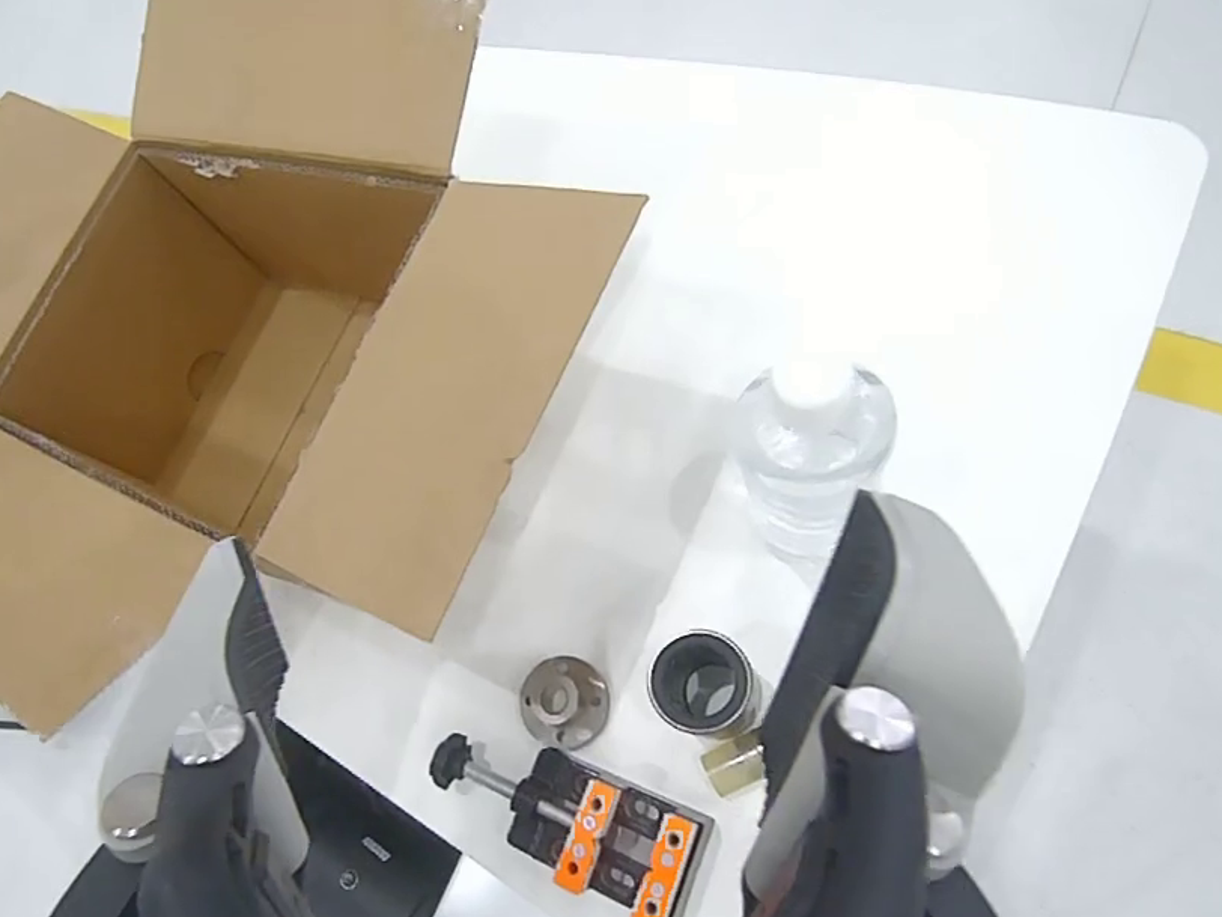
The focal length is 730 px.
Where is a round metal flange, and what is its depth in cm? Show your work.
Pixel: (563, 699)
Opposite edges: (565, 655), (565, 749)
Span in pixels = 749 - 655 = 94 px
True span ≈ 5.3 cm
Distance from the camera = focal length · true span / span in pixels = 730 · 5.3 / 94 = 41.2 cm
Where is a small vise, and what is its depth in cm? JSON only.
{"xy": [605, 837], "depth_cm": 39.0}
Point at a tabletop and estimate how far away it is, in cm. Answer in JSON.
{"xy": [936, 214], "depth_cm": 45.4}
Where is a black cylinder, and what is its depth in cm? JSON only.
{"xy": [702, 687], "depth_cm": 38.1}
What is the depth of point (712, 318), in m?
0.49
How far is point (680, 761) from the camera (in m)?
0.41
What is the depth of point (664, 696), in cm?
35.9
